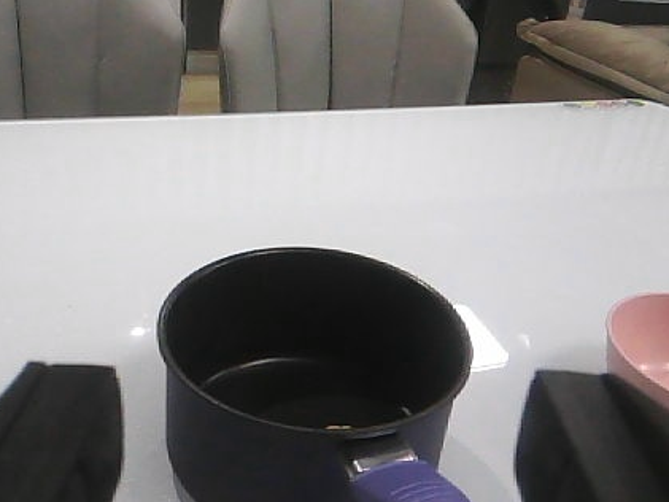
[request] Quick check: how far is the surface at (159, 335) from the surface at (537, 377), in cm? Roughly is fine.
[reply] 32 centimeters
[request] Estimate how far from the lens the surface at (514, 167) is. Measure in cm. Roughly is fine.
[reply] 88 centimeters
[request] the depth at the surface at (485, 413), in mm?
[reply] 505 millimeters
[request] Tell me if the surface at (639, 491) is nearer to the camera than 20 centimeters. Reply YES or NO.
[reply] YES
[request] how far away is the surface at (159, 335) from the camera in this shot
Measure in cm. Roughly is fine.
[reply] 40 centimeters
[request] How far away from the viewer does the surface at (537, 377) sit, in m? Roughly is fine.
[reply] 0.11 meters
